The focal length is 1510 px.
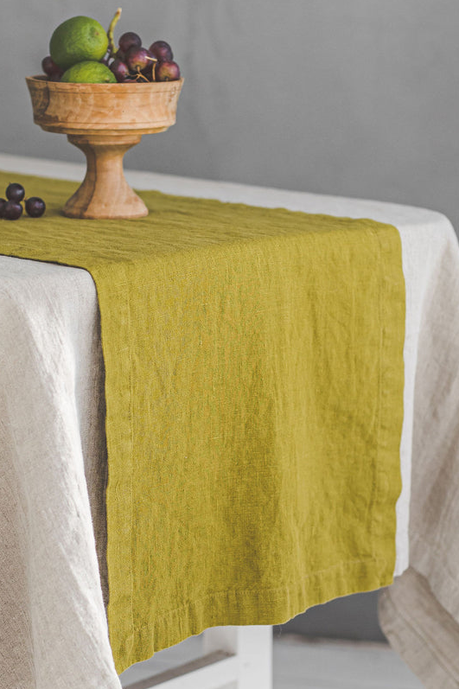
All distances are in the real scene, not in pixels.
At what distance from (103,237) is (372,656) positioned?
4.39 feet

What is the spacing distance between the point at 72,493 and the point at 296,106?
143cm

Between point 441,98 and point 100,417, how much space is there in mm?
1298

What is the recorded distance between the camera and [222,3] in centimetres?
252

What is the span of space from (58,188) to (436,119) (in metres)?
0.88

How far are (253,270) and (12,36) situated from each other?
53.1 inches

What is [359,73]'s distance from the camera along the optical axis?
8.18ft

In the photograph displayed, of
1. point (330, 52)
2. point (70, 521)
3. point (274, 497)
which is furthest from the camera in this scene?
point (330, 52)

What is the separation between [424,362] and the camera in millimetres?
1678

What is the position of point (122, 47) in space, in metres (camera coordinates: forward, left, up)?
(1.51, 0.11, 0.29)

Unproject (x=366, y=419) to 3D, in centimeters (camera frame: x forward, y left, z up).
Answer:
(157, -14, -8)

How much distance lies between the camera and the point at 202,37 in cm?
253

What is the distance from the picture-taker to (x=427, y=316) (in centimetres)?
167

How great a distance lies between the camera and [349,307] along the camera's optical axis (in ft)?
5.01

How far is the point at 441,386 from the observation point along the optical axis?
1.68m

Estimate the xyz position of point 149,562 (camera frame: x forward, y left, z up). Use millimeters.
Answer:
(1370, 73, -198)

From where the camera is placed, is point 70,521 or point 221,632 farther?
point 221,632

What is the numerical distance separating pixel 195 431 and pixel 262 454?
8 cm

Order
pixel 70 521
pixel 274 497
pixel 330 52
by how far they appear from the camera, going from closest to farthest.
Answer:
pixel 70 521, pixel 274 497, pixel 330 52

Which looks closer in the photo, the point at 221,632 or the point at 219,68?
the point at 221,632

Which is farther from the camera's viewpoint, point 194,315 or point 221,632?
point 221,632

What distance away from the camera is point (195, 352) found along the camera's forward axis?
1380mm

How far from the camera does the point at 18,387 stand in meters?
1.23
